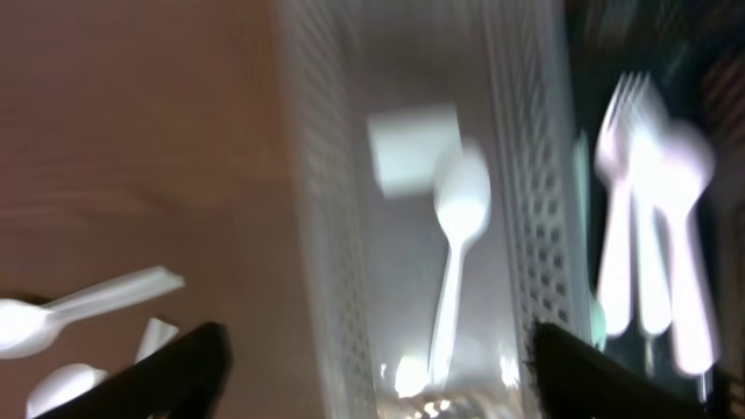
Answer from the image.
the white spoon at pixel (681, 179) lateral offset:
Right by 20.2 centimeters.
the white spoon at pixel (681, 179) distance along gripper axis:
16.0 centimeters.
